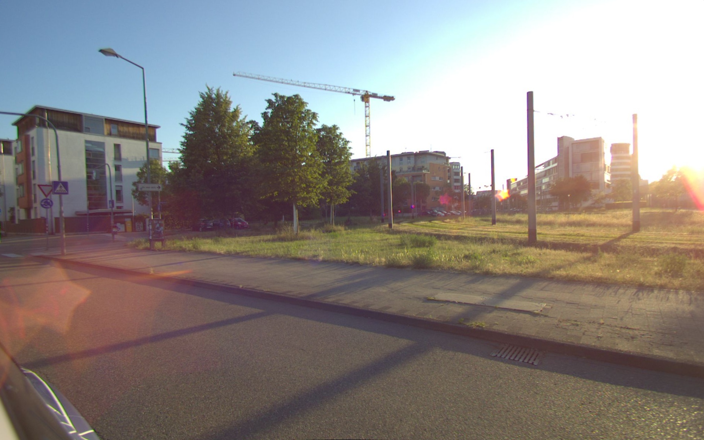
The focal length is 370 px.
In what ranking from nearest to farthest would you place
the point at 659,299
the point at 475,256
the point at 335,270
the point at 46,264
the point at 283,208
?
the point at 659,299 → the point at 335,270 → the point at 475,256 → the point at 46,264 → the point at 283,208

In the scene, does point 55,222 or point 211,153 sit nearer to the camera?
point 211,153

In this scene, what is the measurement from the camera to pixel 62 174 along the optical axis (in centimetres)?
4503

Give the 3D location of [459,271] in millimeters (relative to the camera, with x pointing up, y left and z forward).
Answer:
(-1150, -2565, 8277)

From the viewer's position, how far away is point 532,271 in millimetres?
7823

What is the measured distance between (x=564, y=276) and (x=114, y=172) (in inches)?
2215

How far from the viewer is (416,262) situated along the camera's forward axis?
9066mm

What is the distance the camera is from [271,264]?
10662mm

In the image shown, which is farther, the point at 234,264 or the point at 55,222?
the point at 55,222

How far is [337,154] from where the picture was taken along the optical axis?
30.3 metres

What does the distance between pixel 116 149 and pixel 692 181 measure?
307ft

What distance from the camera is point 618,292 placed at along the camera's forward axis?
593 centimetres

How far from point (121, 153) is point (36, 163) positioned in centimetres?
932

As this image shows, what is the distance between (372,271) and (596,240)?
11399 mm

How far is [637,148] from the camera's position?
794 inches

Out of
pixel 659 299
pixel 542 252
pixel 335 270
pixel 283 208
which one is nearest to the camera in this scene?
pixel 659 299

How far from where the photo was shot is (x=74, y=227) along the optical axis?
4045cm

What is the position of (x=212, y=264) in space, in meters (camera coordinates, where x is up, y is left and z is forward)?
(-1.40, 4.18, 11.43)

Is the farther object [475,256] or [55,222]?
[55,222]

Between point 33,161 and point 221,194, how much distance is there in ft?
112

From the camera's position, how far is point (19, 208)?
49570 mm

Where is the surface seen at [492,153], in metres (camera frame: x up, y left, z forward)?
(5.41, -12.40, 30.98)

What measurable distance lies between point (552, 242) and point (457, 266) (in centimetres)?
905
